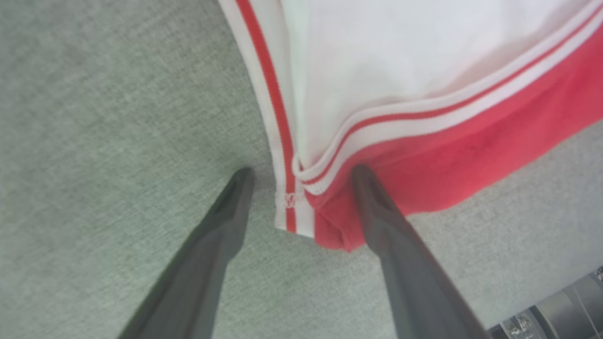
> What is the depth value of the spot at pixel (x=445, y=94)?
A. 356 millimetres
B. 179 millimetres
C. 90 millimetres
C
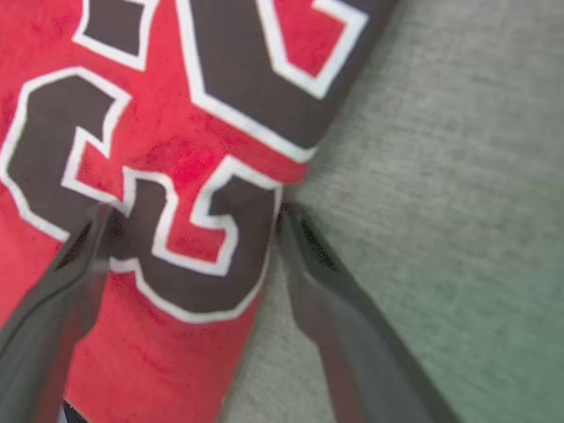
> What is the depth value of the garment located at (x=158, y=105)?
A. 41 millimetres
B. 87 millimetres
B
